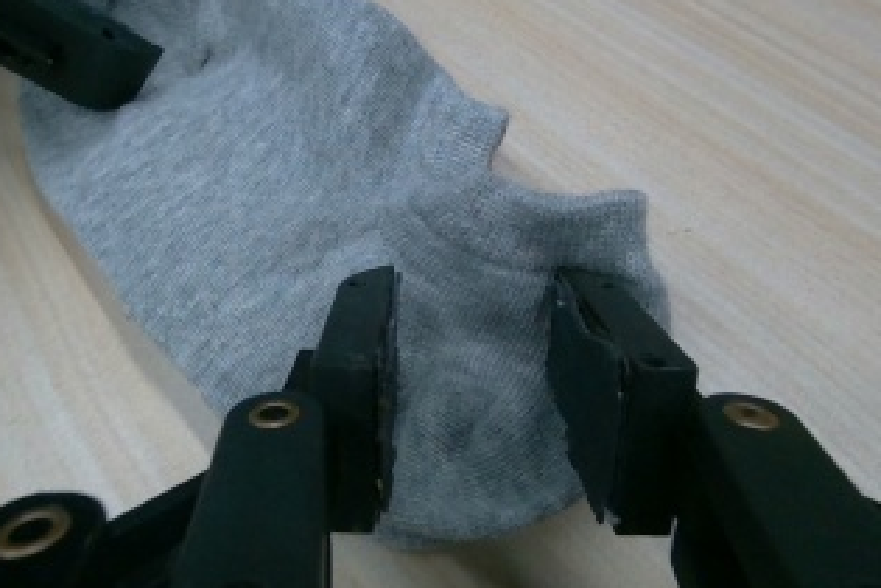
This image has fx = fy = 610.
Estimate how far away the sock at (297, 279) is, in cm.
11.4
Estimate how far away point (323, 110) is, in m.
0.122
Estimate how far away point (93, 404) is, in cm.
11.9
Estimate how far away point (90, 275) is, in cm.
12.7
